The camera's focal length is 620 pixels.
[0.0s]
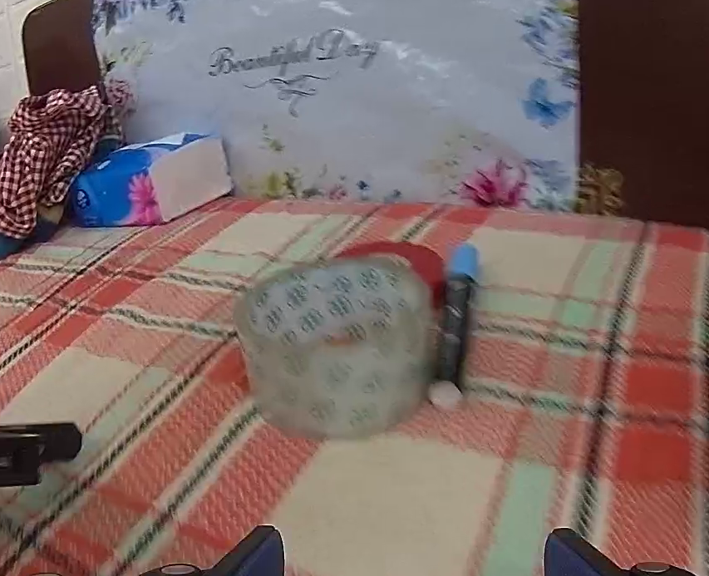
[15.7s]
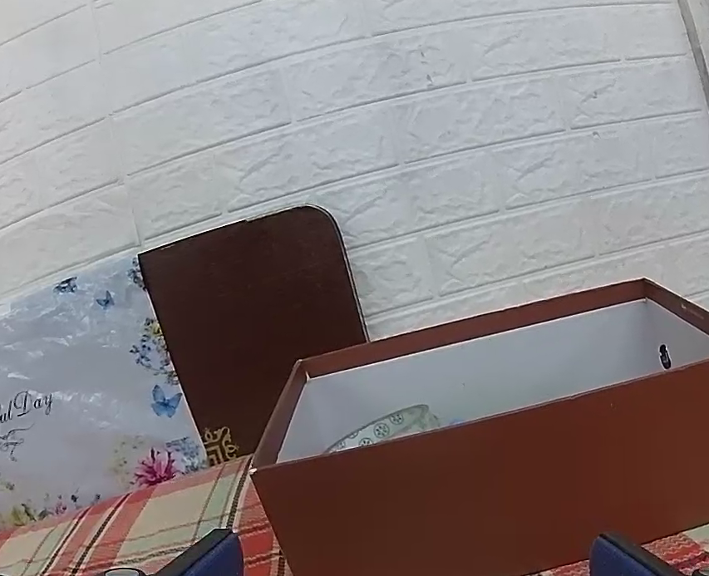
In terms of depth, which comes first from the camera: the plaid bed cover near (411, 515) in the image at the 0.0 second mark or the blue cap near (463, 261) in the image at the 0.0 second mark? plaid bed cover
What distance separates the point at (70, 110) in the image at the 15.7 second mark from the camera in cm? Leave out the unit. 62.4
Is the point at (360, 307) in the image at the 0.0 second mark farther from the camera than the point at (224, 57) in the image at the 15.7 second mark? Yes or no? No.
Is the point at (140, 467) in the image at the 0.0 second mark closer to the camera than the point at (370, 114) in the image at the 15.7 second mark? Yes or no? Yes.
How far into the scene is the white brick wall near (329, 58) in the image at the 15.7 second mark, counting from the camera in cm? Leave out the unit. 62.7
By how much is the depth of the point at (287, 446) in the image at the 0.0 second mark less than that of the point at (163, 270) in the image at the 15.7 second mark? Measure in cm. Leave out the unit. 35.1
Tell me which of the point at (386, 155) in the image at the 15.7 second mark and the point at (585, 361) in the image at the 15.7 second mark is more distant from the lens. point at (386, 155) in the image at the 15.7 second mark
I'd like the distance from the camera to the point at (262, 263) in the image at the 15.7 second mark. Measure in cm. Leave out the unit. 62.4
